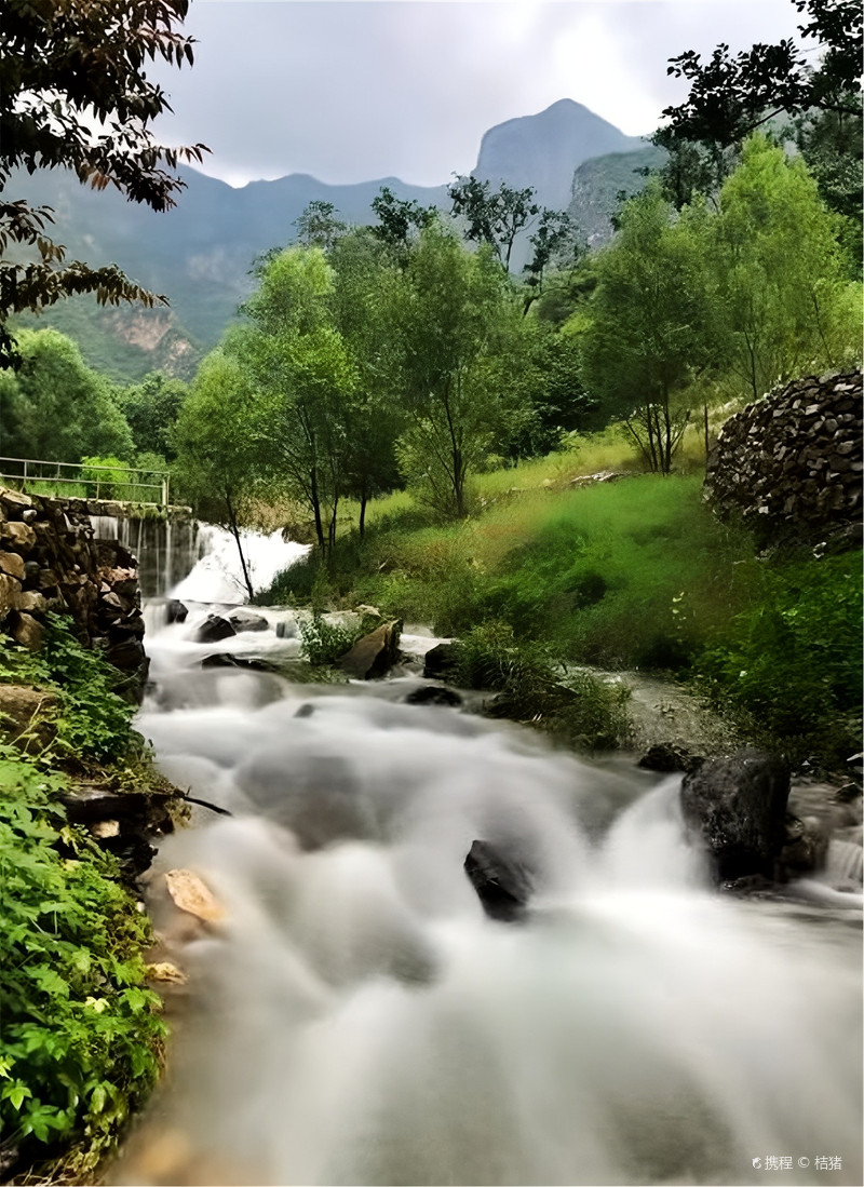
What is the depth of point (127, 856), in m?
2.699
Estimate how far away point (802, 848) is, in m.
3.283
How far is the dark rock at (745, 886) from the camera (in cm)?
319.5
